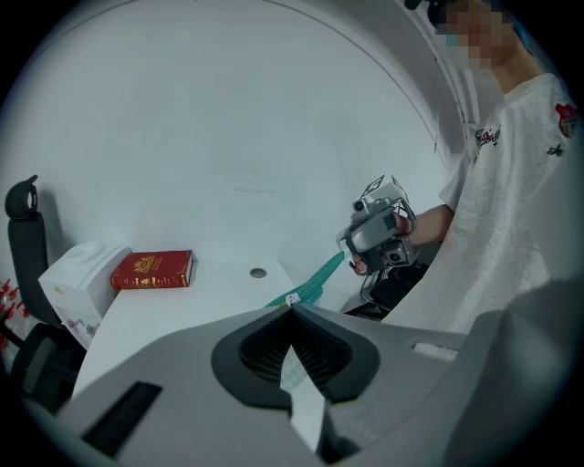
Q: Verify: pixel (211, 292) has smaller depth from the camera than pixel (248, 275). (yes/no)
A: Yes
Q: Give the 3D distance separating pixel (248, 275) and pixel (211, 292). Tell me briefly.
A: 15.7 centimeters or so.
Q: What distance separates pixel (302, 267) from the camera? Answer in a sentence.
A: It's about 78.3 centimeters away.
